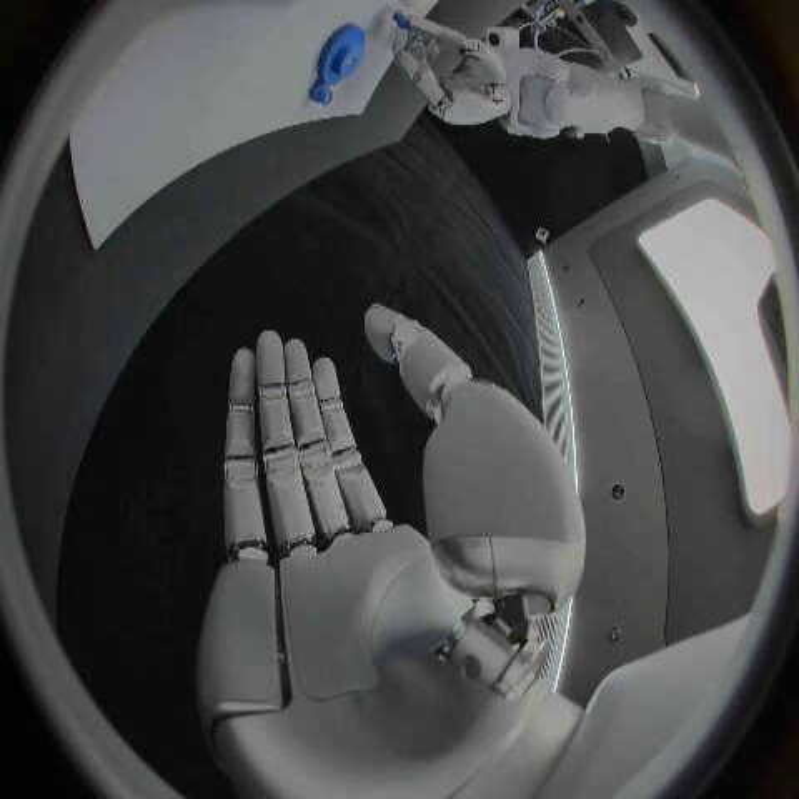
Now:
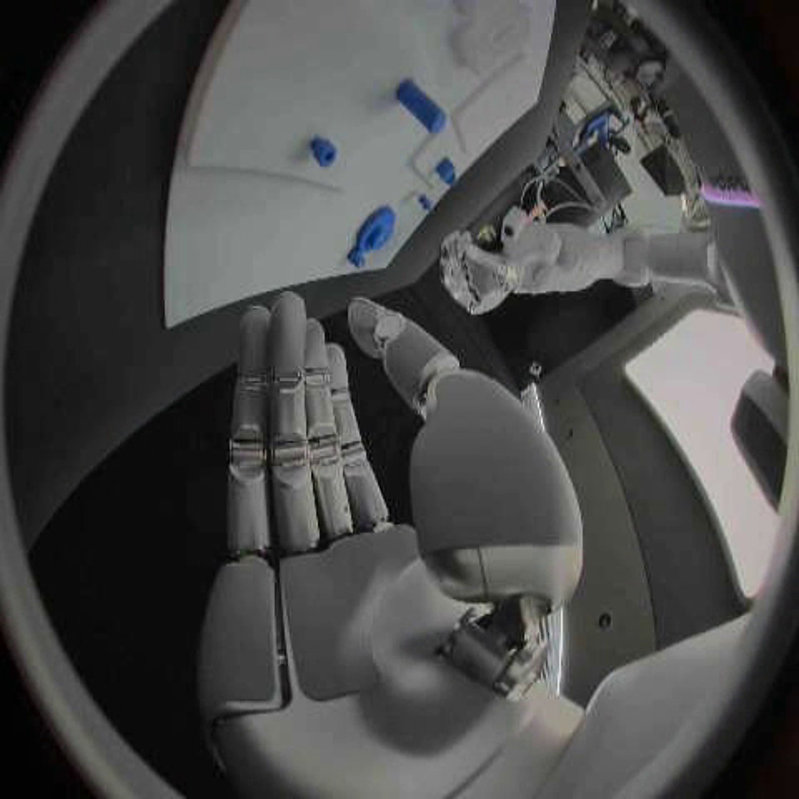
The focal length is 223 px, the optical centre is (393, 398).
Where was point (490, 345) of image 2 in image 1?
[491, 208]
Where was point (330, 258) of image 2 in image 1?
[291, 103]
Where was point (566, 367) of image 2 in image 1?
[575, 231]
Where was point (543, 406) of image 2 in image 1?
[551, 275]
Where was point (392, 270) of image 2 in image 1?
[369, 115]
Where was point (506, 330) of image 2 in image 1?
[508, 191]
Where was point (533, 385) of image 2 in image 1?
[540, 251]
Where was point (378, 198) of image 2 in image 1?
[339, 13]
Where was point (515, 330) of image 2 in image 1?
[517, 191]
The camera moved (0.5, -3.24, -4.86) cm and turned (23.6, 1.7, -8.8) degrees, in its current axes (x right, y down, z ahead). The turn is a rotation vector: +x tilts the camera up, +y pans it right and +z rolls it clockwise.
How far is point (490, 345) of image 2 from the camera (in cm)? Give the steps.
In image 1: (491, 208)
Lens distortion: too large to triangulate
Depth ≈ 188.8 cm
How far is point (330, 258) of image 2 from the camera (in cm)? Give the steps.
In image 1: (291, 103)
Lens distortion: too large to triangulate
Depth ≈ 25.0 cm
